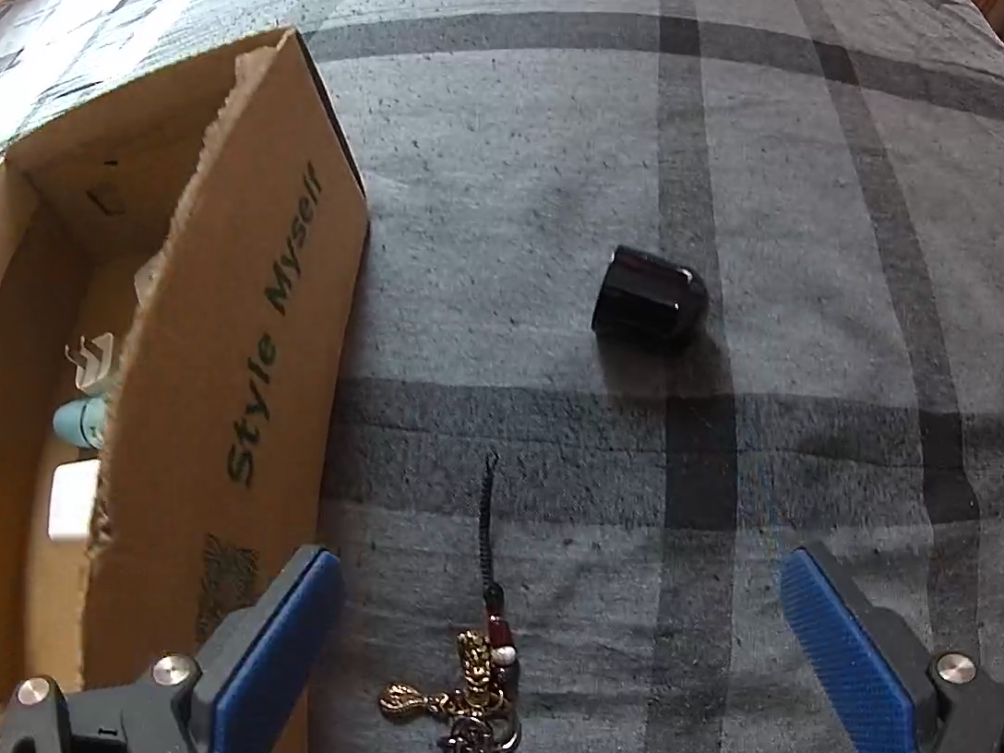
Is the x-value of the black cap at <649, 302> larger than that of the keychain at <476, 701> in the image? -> Yes.
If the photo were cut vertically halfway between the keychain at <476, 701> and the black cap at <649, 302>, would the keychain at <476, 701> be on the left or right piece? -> Left.
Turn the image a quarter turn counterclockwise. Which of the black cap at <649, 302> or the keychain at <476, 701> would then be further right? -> The keychain.
